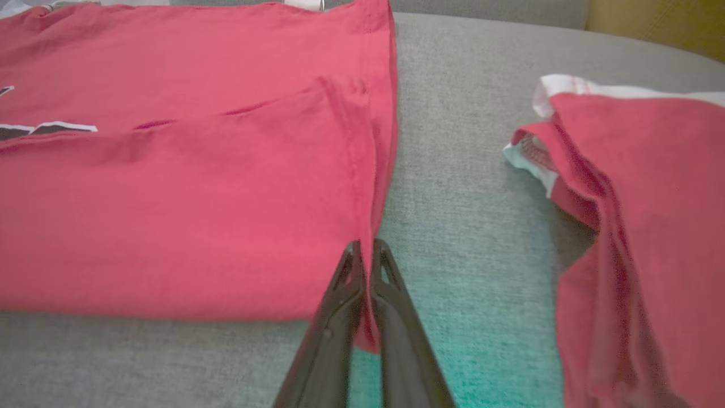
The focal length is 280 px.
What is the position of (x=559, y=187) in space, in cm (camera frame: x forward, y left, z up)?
(10.9, -7.8, 1.5)

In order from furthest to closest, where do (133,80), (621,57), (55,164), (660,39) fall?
(660,39)
(621,57)
(133,80)
(55,164)

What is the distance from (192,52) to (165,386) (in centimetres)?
18.3

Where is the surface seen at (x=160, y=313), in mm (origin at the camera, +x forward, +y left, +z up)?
(97, 72, -31)

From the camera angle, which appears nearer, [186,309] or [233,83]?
[186,309]

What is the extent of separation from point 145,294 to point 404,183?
10.9 cm

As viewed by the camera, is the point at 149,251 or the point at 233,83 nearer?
the point at 149,251

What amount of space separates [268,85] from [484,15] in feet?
1.02

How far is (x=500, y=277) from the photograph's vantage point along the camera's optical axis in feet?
0.36

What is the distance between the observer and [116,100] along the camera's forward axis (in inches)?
5.61

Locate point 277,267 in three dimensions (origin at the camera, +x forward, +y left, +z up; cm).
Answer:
(10.2, 3.1, -1.5)

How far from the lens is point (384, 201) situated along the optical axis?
0.12m

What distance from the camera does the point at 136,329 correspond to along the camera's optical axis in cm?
9.7

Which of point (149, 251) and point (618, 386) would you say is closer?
point (618, 386)

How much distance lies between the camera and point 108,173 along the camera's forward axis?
0.387ft

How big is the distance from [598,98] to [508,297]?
8.7 centimetres

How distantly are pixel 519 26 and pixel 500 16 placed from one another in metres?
0.14

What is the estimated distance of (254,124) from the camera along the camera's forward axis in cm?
12.3

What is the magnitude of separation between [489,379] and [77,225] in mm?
165

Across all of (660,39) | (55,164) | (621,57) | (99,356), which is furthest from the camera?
(660,39)

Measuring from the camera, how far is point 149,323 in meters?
0.10

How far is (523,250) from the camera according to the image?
11.6 centimetres

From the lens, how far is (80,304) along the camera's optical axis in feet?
0.31
